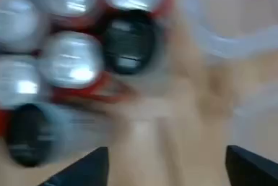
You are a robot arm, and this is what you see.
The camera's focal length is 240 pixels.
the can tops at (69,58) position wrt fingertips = Left: 91 mm / up: 32 mm / forward: 136 mm
